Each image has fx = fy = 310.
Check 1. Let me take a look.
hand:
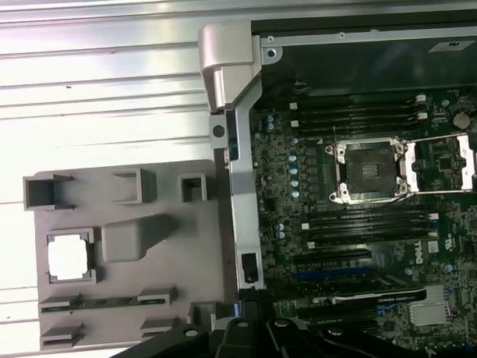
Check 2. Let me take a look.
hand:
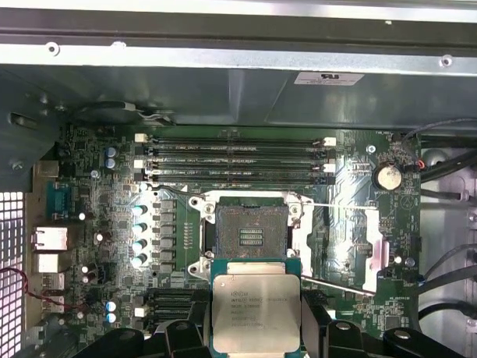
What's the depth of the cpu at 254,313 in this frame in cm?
14.4 cm.
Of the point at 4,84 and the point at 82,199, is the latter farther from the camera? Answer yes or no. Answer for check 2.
Yes.
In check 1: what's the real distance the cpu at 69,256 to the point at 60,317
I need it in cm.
7.7 cm.
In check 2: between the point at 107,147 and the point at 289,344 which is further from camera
The point at 107,147.
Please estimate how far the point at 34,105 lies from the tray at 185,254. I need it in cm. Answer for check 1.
26.0 cm.
